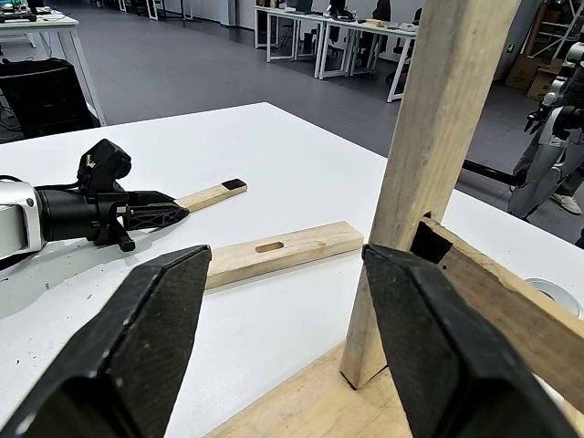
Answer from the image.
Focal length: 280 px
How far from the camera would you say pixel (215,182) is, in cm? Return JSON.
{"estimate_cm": 42}
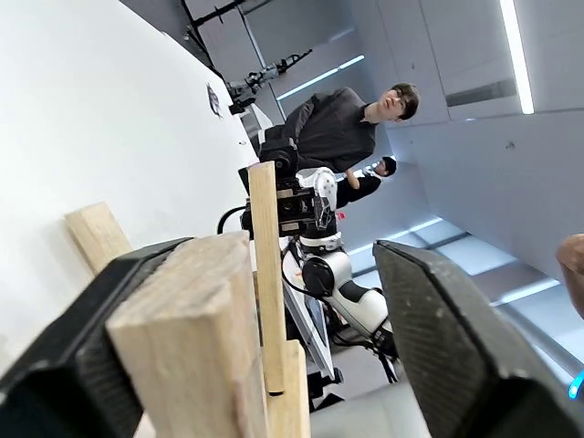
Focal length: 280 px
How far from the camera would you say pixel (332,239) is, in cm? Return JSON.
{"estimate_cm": 50}
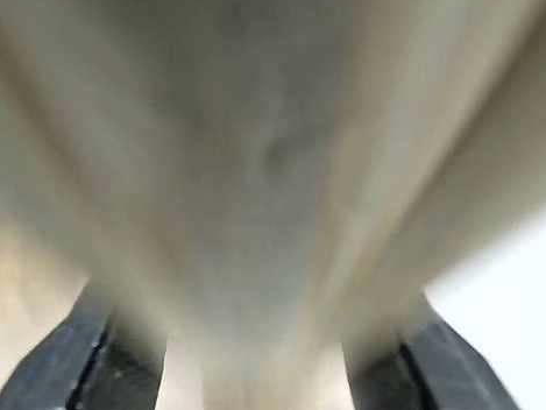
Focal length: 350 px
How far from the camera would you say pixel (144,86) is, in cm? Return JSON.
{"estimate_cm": 7}
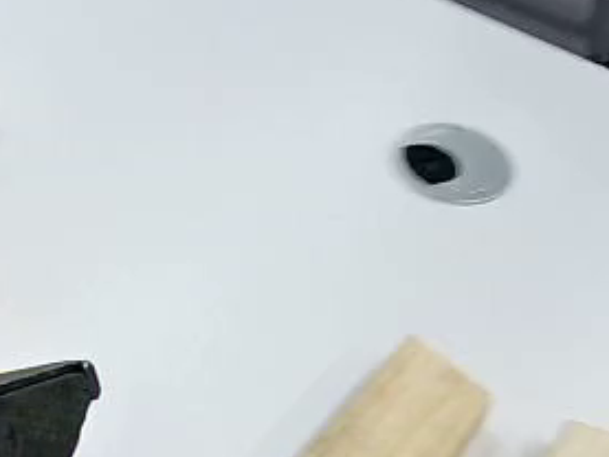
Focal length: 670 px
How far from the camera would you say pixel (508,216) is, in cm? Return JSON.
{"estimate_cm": 29}
